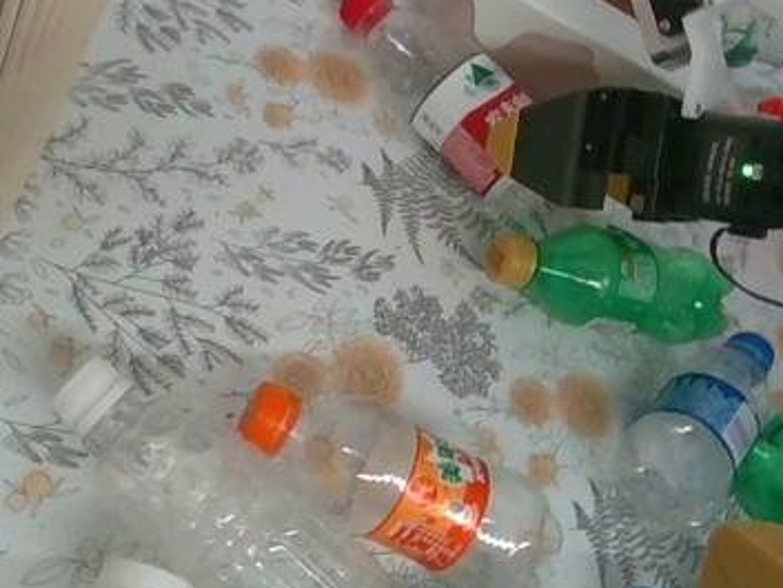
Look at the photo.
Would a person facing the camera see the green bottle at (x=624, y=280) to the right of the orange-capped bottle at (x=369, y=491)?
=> no
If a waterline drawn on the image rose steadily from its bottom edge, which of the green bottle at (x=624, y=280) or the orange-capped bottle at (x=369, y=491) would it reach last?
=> the green bottle
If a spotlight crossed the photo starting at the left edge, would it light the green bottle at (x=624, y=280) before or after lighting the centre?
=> after
